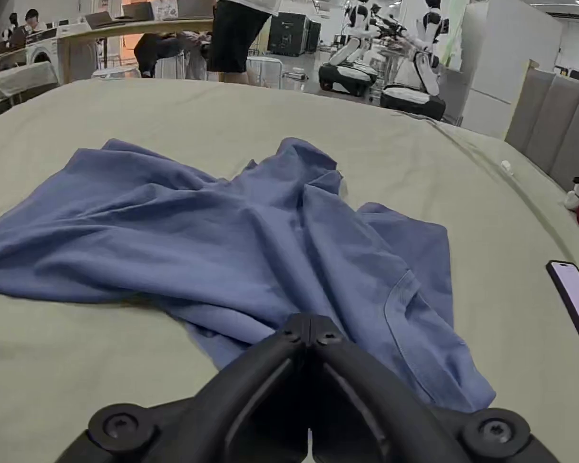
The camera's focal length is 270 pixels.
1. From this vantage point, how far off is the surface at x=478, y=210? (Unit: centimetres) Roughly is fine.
38 centimetres
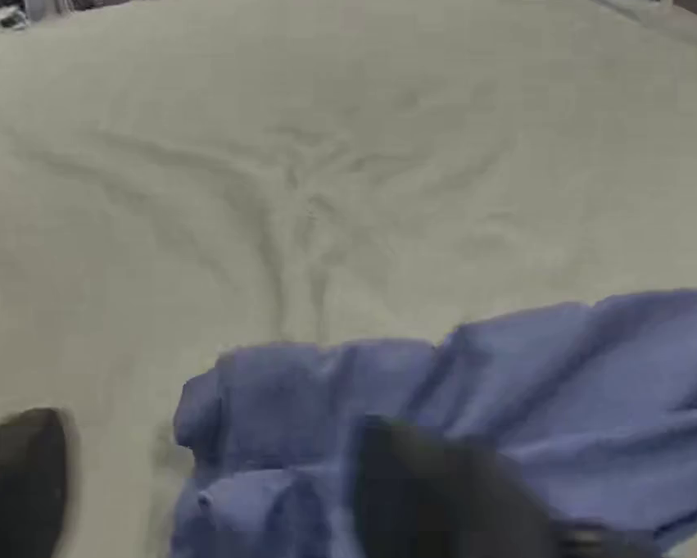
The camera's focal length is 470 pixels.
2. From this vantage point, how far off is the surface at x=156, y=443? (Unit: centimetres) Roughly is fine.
20 centimetres
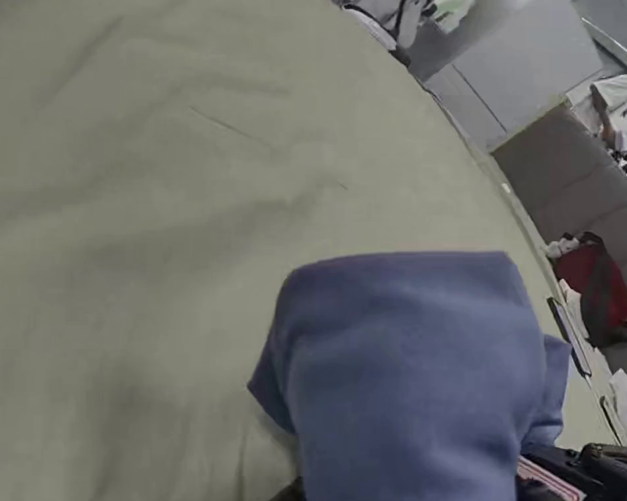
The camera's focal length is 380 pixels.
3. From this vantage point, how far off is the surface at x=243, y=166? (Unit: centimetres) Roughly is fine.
19 centimetres
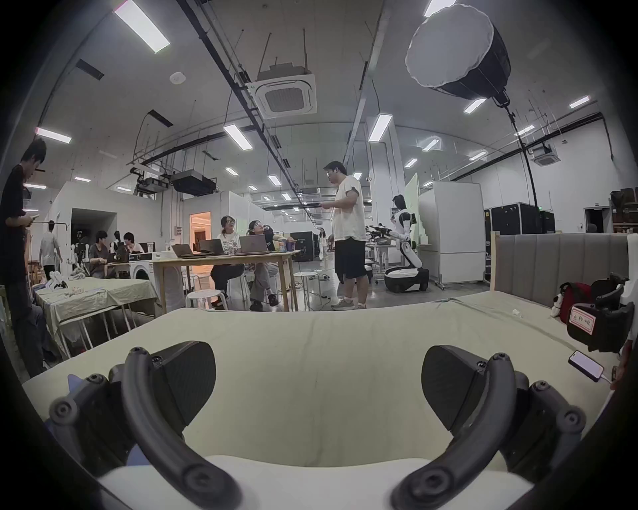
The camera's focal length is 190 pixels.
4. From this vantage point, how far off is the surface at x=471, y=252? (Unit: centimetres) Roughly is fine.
256 centimetres
